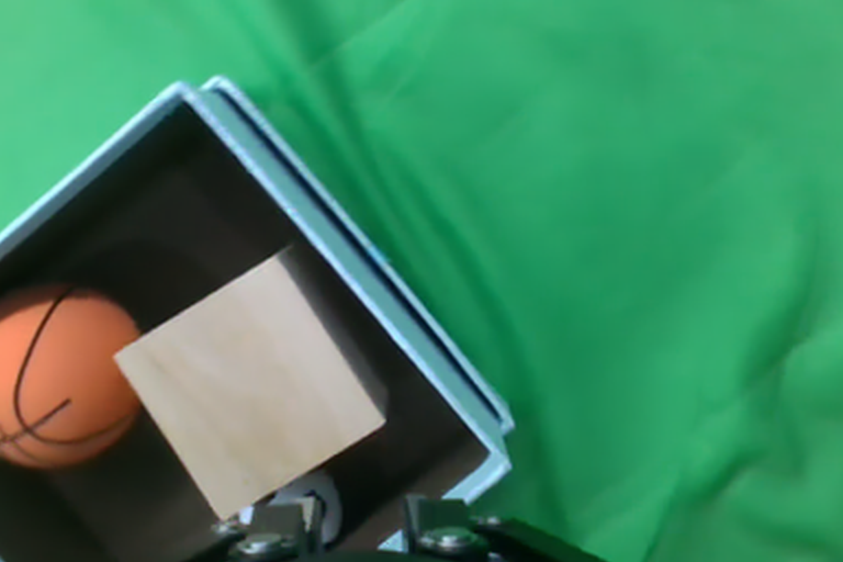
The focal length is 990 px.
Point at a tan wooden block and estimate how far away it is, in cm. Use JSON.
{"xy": [249, 374], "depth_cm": 29.6}
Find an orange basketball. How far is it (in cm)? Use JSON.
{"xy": [45, 394], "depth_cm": 30.1}
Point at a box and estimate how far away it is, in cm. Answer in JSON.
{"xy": [189, 196], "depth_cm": 35.5}
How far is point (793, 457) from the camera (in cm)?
34.7
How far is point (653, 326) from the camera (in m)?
0.349
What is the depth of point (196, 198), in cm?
35.5
